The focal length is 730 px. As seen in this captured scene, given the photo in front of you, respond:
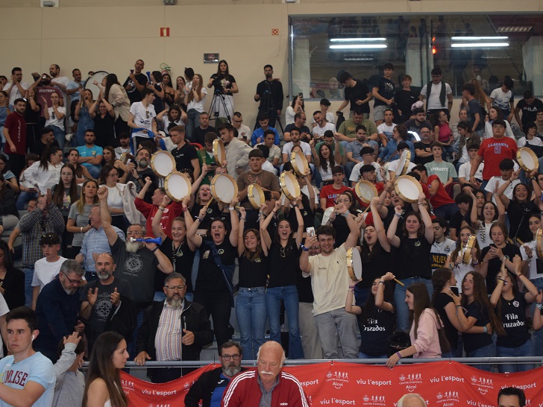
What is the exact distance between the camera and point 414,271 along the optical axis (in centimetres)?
919

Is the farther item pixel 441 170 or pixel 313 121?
pixel 313 121

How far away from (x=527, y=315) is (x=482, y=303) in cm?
116

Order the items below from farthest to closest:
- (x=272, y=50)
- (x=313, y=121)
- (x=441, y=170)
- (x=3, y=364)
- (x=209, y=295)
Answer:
(x=272, y=50) → (x=313, y=121) → (x=441, y=170) → (x=209, y=295) → (x=3, y=364)

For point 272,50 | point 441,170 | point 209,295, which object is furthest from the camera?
point 272,50

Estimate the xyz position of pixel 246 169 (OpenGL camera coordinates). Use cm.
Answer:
(-43, 58, -1252)

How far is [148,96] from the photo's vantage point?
14.9 meters

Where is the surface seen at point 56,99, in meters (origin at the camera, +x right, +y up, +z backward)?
(-4.59, 2.22, -15.68)

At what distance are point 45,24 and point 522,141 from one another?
1286 cm

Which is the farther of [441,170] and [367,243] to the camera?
[441,170]

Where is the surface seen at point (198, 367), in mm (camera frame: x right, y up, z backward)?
(-764, -1720, -7697)

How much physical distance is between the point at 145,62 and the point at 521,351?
1420 centimetres

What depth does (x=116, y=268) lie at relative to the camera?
9.24 meters

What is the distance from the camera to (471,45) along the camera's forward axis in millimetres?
18607

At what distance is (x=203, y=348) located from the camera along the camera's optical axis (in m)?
9.23

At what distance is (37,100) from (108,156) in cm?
418

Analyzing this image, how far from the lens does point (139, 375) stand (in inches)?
347

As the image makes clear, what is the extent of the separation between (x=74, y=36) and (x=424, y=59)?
932 centimetres

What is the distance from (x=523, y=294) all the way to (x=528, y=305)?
1.69 ft

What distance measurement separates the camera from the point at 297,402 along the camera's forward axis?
18.3ft

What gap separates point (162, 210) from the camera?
31.8 ft

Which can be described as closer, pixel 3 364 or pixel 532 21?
pixel 3 364

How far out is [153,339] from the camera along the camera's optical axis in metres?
8.01
